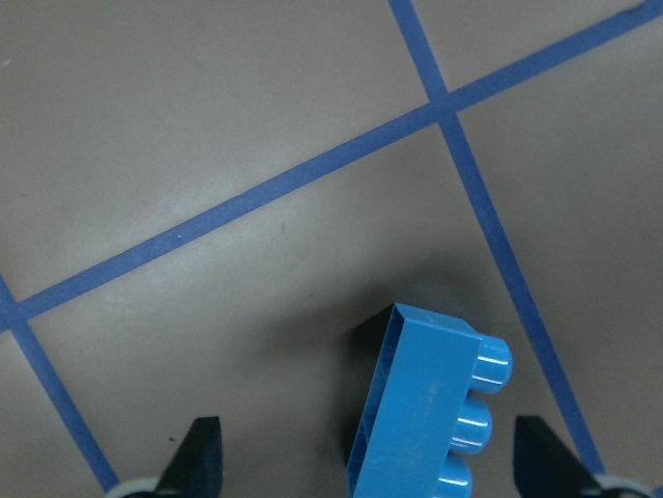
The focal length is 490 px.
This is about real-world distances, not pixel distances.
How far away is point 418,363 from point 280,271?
0.080 metres

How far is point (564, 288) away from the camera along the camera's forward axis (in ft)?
0.797

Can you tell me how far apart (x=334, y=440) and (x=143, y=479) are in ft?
0.327

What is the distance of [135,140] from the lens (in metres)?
0.225

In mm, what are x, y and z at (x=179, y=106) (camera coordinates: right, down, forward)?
(-74, -65, 223)

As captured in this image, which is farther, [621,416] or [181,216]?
[621,416]

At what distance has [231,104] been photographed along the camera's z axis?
22.4 centimetres

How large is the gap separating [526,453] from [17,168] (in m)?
0.240

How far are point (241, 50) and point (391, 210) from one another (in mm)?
100

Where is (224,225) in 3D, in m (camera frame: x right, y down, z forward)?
(-0.055, -0.011, 0.233)

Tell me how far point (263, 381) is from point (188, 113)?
13.5 cm

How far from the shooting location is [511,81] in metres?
0.226

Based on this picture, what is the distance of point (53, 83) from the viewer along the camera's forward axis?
0.219 m

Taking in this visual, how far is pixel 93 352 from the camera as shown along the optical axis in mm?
239

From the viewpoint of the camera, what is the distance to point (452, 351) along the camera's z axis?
7.96 inches

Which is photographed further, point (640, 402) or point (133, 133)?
point (640, 402)

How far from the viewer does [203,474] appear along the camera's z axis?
0.119 metres

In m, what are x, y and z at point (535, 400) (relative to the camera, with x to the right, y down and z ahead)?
(0.102, 0.080, 0.252)

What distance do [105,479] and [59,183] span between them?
5.95 inches

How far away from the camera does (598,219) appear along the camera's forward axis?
238mm

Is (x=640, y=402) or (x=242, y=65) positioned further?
(x=640, y=402)
